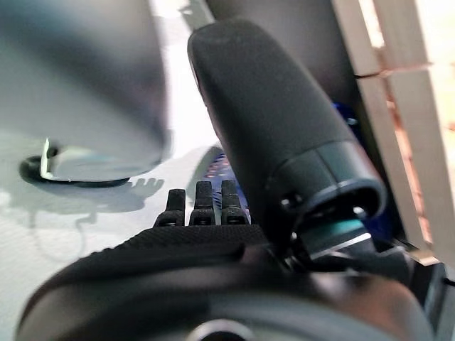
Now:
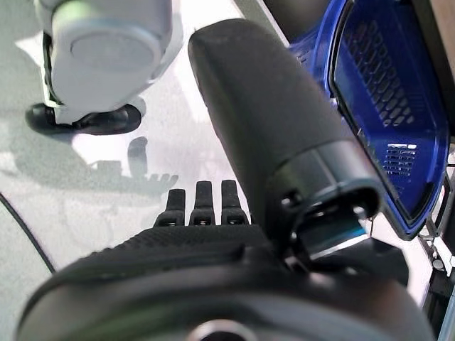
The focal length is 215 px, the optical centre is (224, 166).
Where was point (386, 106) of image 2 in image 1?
hidden
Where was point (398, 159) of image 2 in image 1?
hidden
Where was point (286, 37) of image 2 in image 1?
hidden
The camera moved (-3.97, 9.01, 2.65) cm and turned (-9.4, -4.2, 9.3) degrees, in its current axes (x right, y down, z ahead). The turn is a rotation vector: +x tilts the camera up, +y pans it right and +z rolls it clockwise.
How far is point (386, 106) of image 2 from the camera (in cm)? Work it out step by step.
Match in image 1: hidden, so can't triangulate
Depth: about 49.5 cm
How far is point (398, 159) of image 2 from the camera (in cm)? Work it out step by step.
Match in image 1: hidden, so can't triangulate
Depth: about 50.4 cm
